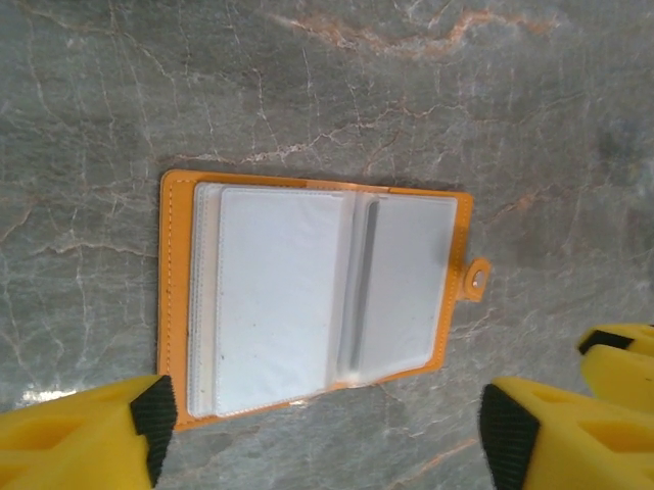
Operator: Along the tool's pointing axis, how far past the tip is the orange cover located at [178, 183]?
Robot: 7.0 cm
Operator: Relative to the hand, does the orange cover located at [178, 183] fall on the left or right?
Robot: left
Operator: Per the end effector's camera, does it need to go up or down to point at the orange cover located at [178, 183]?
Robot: up
